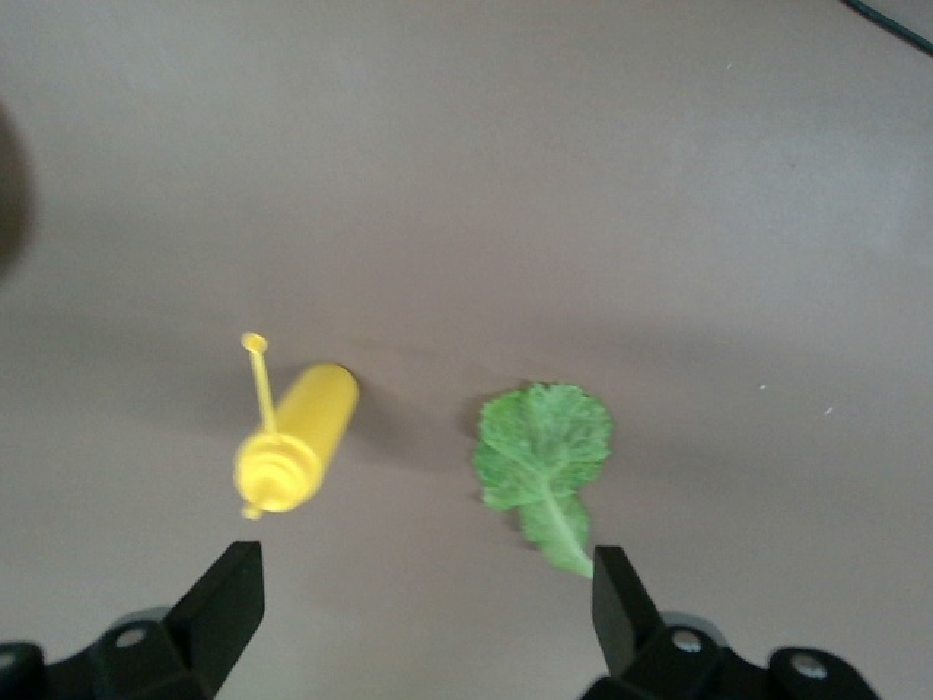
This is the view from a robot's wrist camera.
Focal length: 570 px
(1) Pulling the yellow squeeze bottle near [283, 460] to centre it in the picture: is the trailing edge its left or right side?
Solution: left
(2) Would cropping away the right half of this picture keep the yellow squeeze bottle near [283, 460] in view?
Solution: yes
